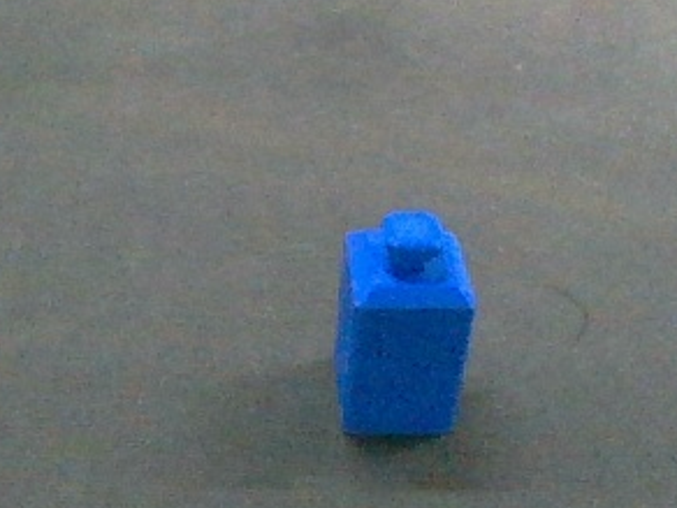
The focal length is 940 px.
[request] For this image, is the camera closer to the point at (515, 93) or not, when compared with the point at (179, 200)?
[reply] no
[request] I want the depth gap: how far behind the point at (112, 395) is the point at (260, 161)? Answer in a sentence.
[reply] The point at (260, 161) sits 164 mm further back.
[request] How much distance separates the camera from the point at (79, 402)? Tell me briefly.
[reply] Estimated at 394 mm.
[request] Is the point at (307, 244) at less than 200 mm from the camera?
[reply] no
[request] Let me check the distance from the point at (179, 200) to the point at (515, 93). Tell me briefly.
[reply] Looks like 266 mm.
